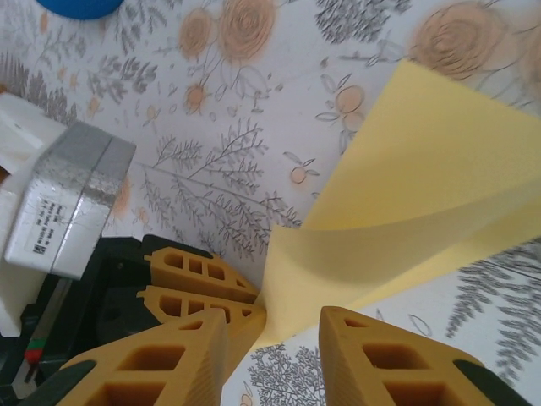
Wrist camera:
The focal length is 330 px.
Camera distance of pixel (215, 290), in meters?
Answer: I'd estimate 0.172 meters.
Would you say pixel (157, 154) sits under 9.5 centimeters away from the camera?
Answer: No.
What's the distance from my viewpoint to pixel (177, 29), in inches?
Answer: 8.4 inches from the camera.
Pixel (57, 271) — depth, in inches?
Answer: About 4.2 inches from the camera.
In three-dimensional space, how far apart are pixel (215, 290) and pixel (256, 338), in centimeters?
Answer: 3.2 centimeters
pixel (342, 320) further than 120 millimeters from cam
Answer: No.
